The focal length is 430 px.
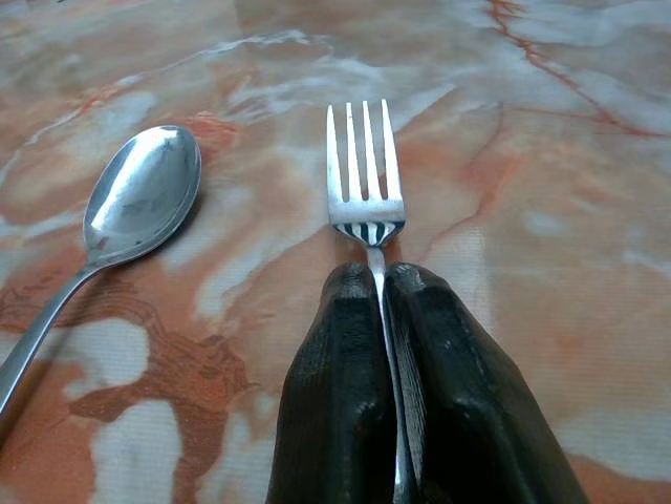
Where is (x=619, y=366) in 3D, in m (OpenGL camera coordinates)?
(0.067, -0.028, -0.101)

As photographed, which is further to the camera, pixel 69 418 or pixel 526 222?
pixel 526 222

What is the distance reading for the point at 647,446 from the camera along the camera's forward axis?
0.291ft

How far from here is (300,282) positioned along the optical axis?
0.126m

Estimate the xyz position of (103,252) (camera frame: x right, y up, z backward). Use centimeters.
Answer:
(-6.9, -0.1, -12.6)

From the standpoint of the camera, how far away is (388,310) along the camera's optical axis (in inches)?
3.82

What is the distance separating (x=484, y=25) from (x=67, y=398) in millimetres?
262

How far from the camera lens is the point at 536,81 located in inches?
7.66

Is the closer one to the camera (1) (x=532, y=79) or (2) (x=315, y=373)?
(2) (x=315, y=373)

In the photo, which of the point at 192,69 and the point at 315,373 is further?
the point at 192,69

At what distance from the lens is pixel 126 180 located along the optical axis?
13.8 cm

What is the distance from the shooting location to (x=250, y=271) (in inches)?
5.19

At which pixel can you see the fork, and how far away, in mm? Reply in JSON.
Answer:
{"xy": [367, 212], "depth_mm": 138}

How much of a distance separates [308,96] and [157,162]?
0.293 feet

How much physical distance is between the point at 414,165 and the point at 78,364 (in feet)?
0.406

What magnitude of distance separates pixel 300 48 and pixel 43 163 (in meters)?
0.144

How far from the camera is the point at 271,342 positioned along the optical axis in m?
0.114

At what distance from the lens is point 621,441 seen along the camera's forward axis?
0.295 feet
